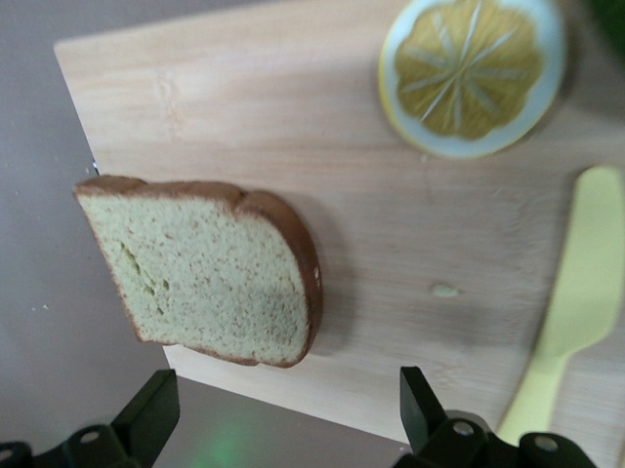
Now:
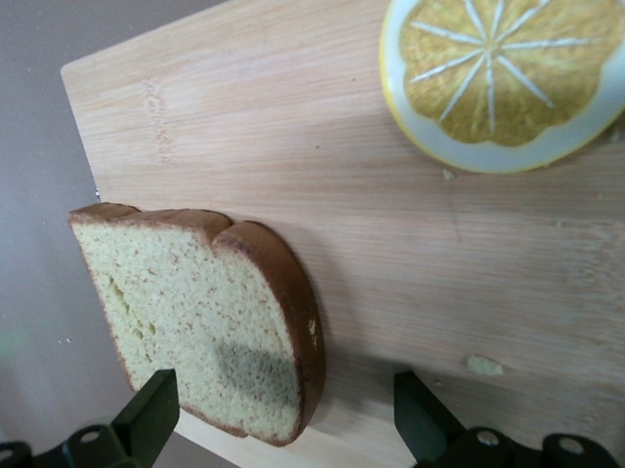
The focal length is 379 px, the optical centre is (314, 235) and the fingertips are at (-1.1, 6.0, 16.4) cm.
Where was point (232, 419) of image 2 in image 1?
[245, 352]
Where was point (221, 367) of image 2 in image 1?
[236, 310]
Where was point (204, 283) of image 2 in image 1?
[224, 243]
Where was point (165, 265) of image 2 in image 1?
[184, 230]
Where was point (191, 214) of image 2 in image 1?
[208, 186]
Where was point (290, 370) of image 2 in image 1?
[300, 306]
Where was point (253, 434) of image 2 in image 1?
[264, 361]
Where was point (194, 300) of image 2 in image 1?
[213, 258]
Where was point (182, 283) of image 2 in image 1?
[201, 244]
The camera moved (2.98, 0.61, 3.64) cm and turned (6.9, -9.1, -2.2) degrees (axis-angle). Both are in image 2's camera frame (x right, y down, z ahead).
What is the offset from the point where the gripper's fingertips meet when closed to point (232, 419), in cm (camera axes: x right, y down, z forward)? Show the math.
Same point in image 1: (245, 352)
Lens distortion: small
Without the rotation = (245, 352) rotated by (-6.9, 9.1, 2.2) degrees = (299, 400)
Parallax in x = 299 − 232 = 67 px
Pixels from centre = 299 − 314 = -15 px
Depth = (focal length × move right − pixels from centre × move ahead) ÷ parallax = (379 × 2.98 − (-15) × 3.64) ÷ 67 = (1129.42 − (-54.6)) ÷ 67 = 1184.02 ÷ 67 = 17.7 cm
Right of the camera ≈ -3.8 cm
Down from the camera ≈ 8.7 cm
Offset = (right, down, depth) − fingertips = (-3.8, 8.7, 17.7) − (-1.1, 6.0, 16.4) = (-2.7, 2.7, 1.3) cm
Would the fingertips close on that exact spot? no
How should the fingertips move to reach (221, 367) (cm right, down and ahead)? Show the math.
Same point in image 1: (236, 310)
Lens distortion: small
Without the rotation = (236, 310) rotated by (-6.9, 9.1, 2.2) degrees = (292, 355)
Parallax in x = 292 − 221 = 71 px
Pixels from centre = 292 − 314 = -22 px
Depth = (focal length × move right − pixels from centre × move ahead) ÷ parallax = (379 × 2.98 − (-22) × 3.64) ÷ 71 = (1129.42 − (-80.08)) ÷ 71 = 1209.5 ÷ 71 = 17.0 cm
Right of the camera = (x − centre x) × depth ÷ focal length = (221 − 314) × 17.0 ÷ 379 = -4.2 cm
Down from the camera = (y − centre y) × depth ÷ focal length = (367 − 235) × 17.0 ÷ 379 = 5.9 cm
Offset = (right, down, depth) − fingertips = (-4.2, 5.9, 17.0) − (-1.1, 6.0, 16.4) = (-3.1, -0.1, 0.6) cm
Would the fingertips close on that exact spot? maybe
